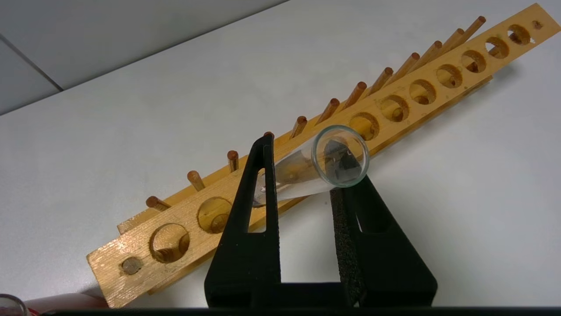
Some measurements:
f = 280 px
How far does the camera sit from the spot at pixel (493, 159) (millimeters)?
298 mm
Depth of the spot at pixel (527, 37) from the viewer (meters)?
0.24 m
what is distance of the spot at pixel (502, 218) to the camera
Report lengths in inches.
11 in
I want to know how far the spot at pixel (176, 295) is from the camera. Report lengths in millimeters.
227 mm
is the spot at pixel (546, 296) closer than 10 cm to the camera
no
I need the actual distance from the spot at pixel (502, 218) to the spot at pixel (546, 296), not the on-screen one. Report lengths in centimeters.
7 cm
